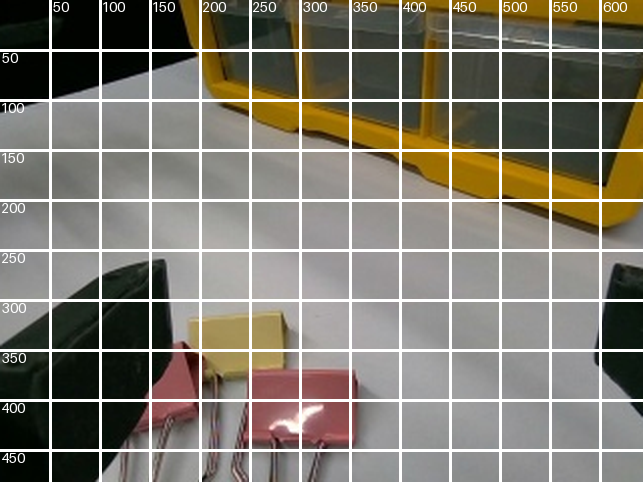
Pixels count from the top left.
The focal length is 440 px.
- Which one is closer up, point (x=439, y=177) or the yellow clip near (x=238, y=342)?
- Of the two, point (x=439, y=177) and the yellow clip near (x=238, y=342), the one nearest the camera is the yellow clip near (x=238, y=342).
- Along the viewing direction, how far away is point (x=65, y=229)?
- In this image, the depth of point (x=65, y=229) is roughly 0.300 m.
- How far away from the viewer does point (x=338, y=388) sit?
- Seen from the camera, point (x=338, y=388) lies at a depth of 0.166 m.
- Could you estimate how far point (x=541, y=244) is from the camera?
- Point (x=541, y=244) lies at roughly 0.236 m from the camera.
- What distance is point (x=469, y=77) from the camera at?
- Point (x=469, y=77) lies at roughly 0.258 m from the camera.
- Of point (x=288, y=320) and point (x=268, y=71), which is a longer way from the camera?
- Comparing point (x=268, y=71) and point (x=288, y=320), the more distant object is point (x=268, y=71).
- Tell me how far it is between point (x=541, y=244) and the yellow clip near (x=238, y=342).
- The 3D distance between point (x=541, y=244) and the yellow clip near (x=238, y=342) comes to 0.170 m.
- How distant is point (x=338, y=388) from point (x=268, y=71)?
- The vector from point (x=268, y=71) to point (x=338, y=388) has a length of 0.310 m.
